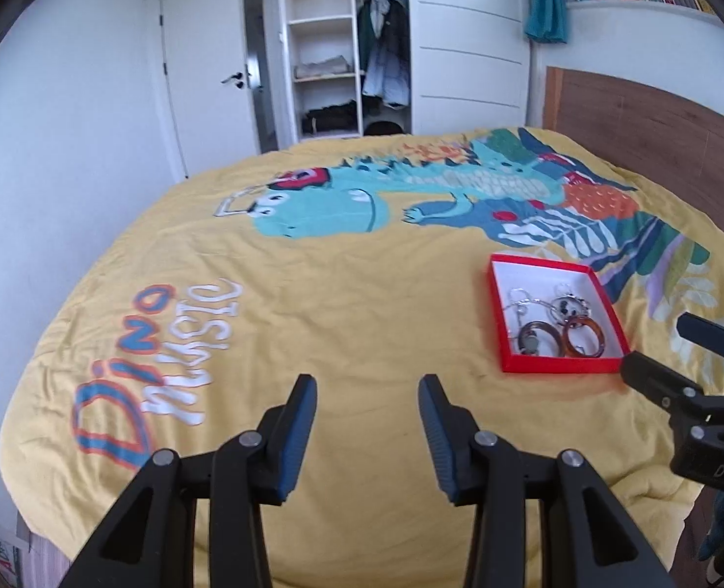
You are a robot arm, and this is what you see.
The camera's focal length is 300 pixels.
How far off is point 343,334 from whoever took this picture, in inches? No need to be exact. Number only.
16
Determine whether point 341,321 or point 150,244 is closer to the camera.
point 341,321
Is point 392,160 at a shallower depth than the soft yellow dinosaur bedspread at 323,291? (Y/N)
N
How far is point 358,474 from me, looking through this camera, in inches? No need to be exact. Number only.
10
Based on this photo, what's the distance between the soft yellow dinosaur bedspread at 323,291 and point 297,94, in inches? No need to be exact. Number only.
61
